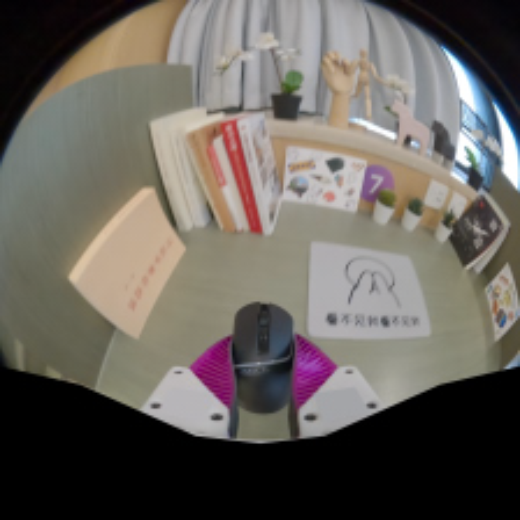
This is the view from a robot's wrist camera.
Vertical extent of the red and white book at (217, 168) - 18.1cm
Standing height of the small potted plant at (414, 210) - 9.0cm
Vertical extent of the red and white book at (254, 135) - 22.8cm
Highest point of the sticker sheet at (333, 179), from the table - 13.4cm
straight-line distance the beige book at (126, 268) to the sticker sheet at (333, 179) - 49.0cm
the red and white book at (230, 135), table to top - 22.7cm
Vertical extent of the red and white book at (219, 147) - 19.7cm
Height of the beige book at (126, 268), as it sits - 14.1cm
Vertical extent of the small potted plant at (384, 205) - 8.4cm
